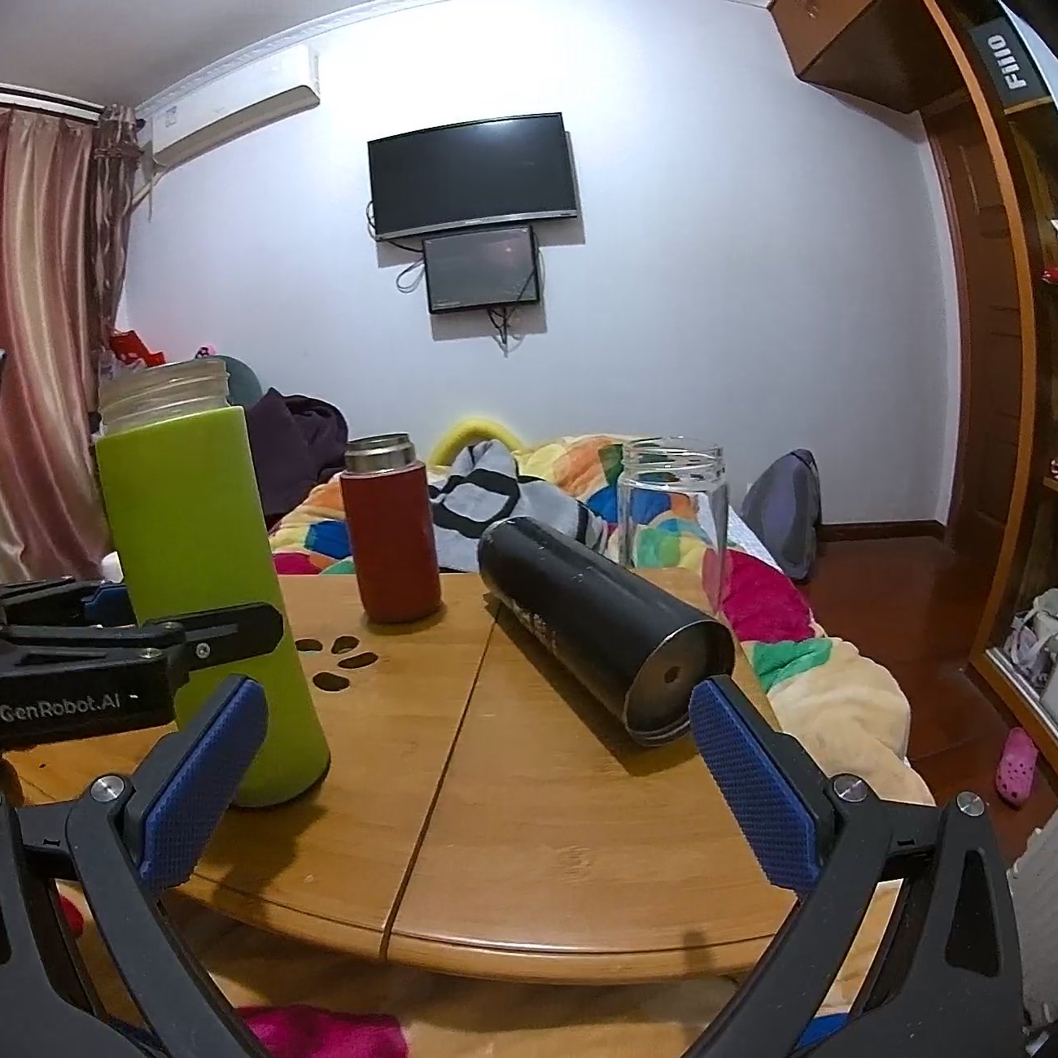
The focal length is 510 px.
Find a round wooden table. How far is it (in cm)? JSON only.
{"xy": [552, 782], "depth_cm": 19.9}
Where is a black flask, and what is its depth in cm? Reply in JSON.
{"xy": [592, 627], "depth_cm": 22.7}
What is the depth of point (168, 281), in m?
1.799
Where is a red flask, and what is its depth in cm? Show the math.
Pixel: (393, 530)
Edges: (377, 435), (402, 624)
Size in the image = sqrt((402 - 377)^2 + (624 - 435)^2) = 191 px
Real size: about 13.3 cm
Depth = focal length * real size / size in the image = 510 * 13.3 / 191 = 35.5 cm
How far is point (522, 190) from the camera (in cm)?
145.8
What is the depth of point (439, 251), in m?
1.586
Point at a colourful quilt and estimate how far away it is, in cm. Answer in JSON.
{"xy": [771, 619], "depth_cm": 48.0}
